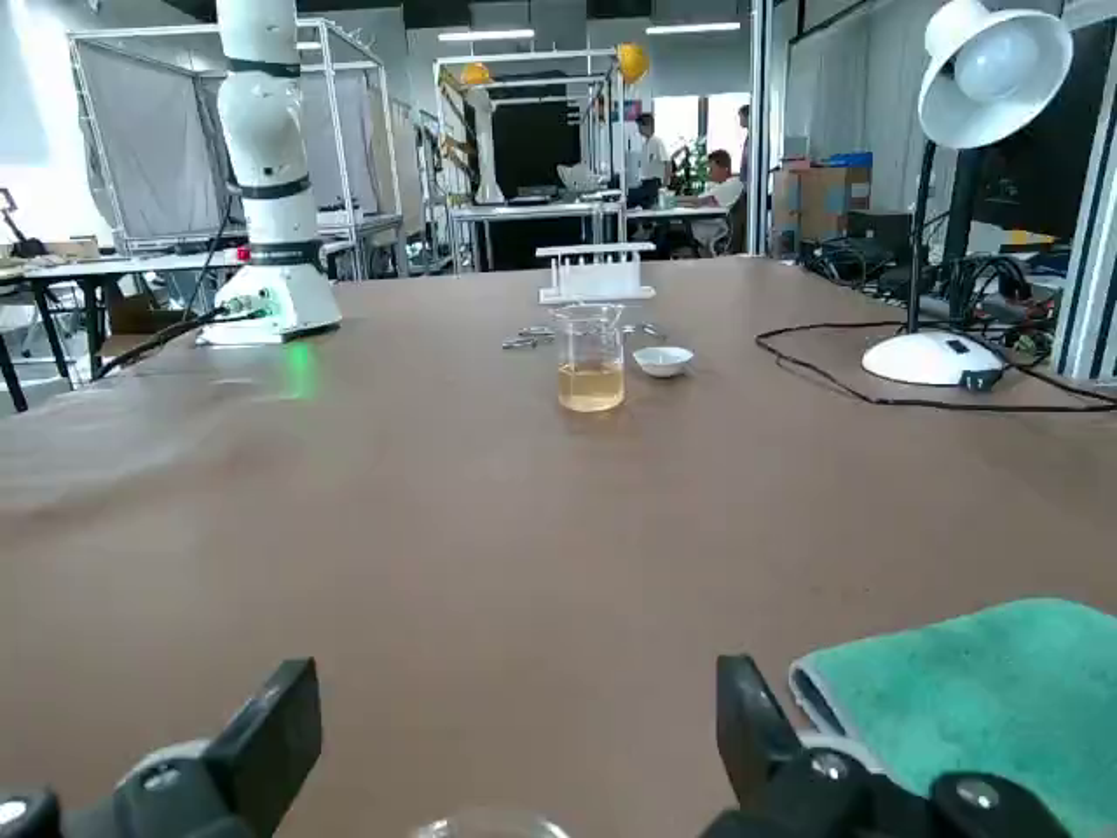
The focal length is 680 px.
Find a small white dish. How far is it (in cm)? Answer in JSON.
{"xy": [665, 362], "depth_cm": 76.9}
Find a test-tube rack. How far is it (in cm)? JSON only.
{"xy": [587, 271], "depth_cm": 129.7}
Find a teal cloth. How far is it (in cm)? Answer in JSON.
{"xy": [1002, 690], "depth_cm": 27.8}
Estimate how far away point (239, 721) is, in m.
0.112
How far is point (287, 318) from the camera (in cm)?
109.0
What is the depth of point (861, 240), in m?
1.503
